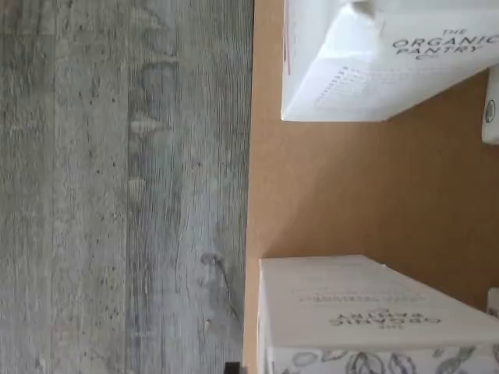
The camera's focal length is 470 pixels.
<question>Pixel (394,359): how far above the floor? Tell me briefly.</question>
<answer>It's 26.1 cm up.</answer>
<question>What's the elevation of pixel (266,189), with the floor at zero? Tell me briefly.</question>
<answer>Its height is 7.2 cm.</answer>
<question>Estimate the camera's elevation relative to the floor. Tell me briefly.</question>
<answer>It's 36.9 cm up.</answer>
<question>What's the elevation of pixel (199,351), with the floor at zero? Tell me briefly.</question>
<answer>It's 0.0 cm up.</answer>
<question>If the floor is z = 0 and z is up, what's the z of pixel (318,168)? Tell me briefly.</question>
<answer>Its height is 7.4 cm.</answer>
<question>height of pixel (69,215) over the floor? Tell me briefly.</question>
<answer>It's 0.0 cm up.</answer>
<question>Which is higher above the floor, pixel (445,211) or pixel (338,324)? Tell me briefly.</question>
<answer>It's pixel (338,324).</answer>
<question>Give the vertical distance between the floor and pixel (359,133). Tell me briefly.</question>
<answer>It's 7.6 cm up.</answer>
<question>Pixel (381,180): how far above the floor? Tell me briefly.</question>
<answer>It's 7.7 cm up.</answer>
